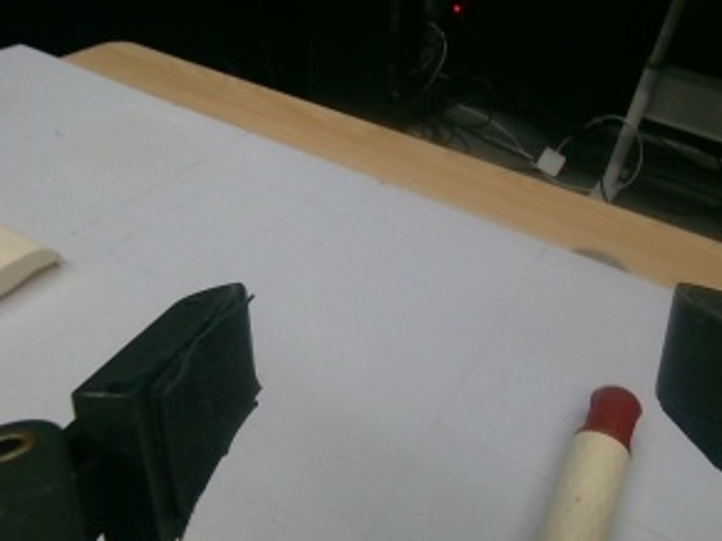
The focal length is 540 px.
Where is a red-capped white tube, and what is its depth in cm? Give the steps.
Position in the image: (614, 415)
Edge pixels: (559, 487), (617, 503)
Span in pixels = sqrt((617 - 559)^2 + (503 - 487)^2) = 60 px
True span ≈ 2.2 cm
Distance from the camera = focal length * true span / span in pixels = 540 * 2.2 / 60 = 19.8 cm
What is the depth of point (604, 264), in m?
0.325
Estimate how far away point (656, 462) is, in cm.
23.2
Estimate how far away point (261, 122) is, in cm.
45.7
